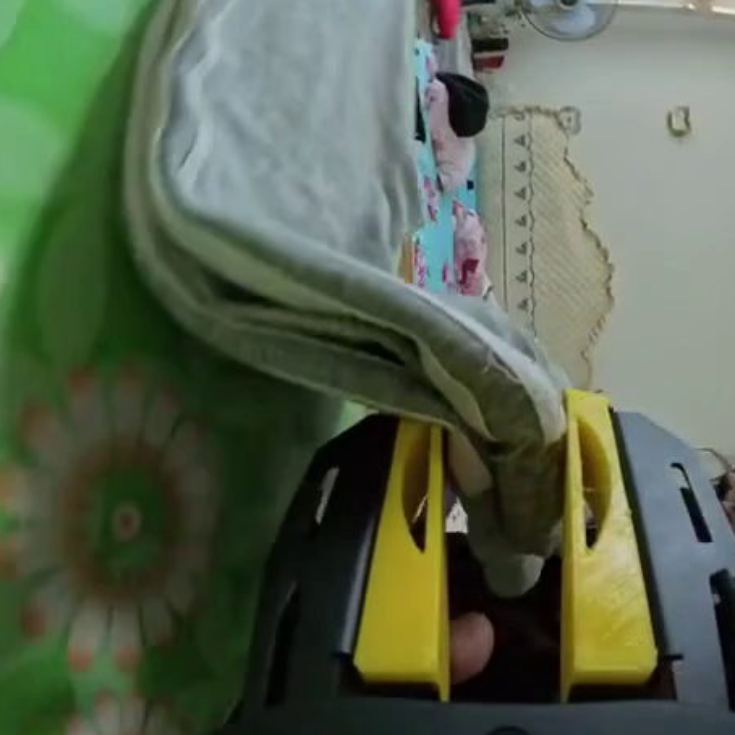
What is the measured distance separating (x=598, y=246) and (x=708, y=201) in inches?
37.89

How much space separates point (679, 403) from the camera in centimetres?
286.7

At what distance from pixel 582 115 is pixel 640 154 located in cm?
52.7

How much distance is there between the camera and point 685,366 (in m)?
2.809

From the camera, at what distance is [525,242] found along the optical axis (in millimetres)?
3025

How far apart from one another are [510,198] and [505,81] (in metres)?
1.003

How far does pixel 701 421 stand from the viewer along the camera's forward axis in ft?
9.230

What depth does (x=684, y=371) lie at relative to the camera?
9.249 ft

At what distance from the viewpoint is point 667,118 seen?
2.609 metres

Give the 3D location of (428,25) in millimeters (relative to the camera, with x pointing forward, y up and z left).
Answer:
(1247, 1113, -124)

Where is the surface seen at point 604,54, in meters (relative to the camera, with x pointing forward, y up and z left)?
(2.709, 2.489, -1.635)

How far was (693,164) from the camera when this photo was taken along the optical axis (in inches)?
101.62

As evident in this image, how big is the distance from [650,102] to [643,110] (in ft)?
0.303

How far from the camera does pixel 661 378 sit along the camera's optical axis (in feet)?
9.494

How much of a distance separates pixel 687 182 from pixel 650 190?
307 millimetres

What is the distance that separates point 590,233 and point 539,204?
417 millimetres

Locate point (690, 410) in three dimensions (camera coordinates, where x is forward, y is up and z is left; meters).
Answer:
(2.837, -0.299, -2.427)

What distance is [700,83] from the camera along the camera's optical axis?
8.039 ft
